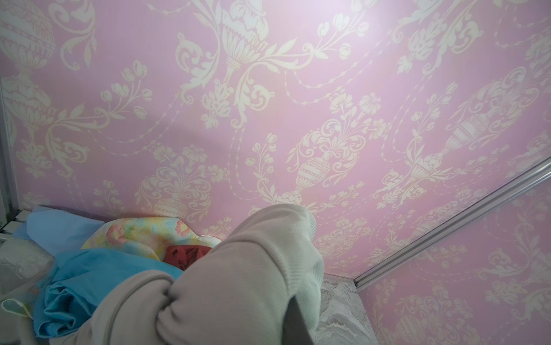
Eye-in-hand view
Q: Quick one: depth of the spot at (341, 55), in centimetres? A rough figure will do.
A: 35
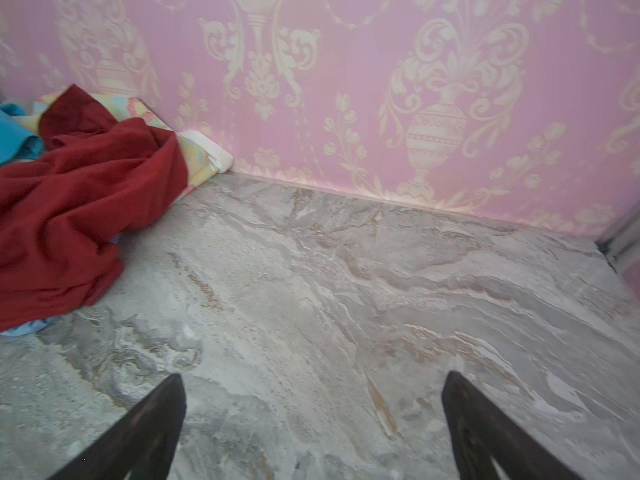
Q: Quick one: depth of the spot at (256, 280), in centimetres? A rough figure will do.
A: 35
